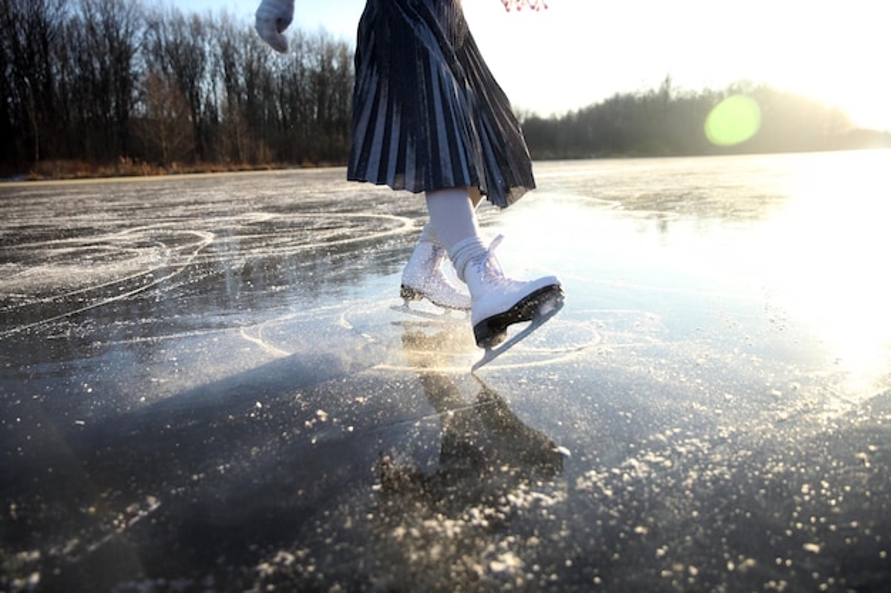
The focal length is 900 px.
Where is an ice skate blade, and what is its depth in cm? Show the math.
Location: (538, 320)
Opposite edges: (471, 371), (562, 295)
Size in pixels = √((562 − 471)² + (371 − 295)²) = 119 px
True size ≈ 26.6 cm
Distance = focal length × true size / size in pixels = 900 × 26.6 / 119 = 201.2 cm
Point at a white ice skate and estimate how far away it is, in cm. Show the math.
Location: (505, 299)
Opposite edges: (470, 293), (561, 305)
Size in pixels = √((561 − 470)² + (305 − 293)²) = 92 px
True size ≈ 20.5 cm
Distance = focal length × true size / size in pixels = 900 × 20.5 / 92 = 200.5 cm
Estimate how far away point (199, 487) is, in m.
1.514
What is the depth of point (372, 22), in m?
2.242
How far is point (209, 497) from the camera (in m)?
1.484
